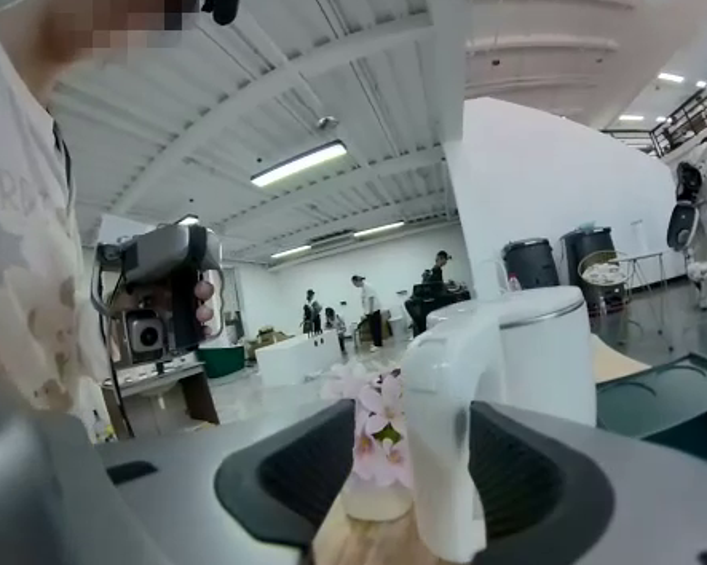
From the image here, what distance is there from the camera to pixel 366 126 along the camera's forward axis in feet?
7.868

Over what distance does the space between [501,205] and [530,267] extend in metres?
0.860

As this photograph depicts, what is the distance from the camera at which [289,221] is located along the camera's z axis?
460.4cm

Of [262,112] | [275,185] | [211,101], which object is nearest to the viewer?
[211,101]

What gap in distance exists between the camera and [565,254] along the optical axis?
7.241 ft

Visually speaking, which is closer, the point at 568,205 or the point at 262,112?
the point at 262,112

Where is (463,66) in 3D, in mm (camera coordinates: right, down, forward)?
(745, -1652, 1324)

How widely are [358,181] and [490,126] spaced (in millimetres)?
1976

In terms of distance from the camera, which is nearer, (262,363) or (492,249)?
(492,249)

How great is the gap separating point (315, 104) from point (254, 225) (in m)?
2.926

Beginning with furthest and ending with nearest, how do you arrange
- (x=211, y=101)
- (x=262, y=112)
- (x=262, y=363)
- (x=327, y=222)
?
1. (x=327, y=222)
2. (x=262, y=363)
3. (x=262, y=112)
4. (x=211, y=101)

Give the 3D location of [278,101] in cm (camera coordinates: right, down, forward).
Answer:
(-73.1, -159.6, 188.1)

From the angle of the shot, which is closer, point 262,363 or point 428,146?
point 428,146

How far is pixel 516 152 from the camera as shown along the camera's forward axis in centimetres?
242.8

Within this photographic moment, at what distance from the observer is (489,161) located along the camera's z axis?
2.508 meters

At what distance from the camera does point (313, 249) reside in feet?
18.644

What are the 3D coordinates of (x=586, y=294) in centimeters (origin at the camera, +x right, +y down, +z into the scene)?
(254.7, 13.9, 190.8)

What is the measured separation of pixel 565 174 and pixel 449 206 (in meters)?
2.326

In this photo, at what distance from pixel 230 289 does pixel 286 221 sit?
254.9 centimetres

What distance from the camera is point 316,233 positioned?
202.42 inches

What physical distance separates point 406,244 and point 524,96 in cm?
547.4

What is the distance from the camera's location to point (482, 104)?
2.561m

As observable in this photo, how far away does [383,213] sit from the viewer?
4.773 m
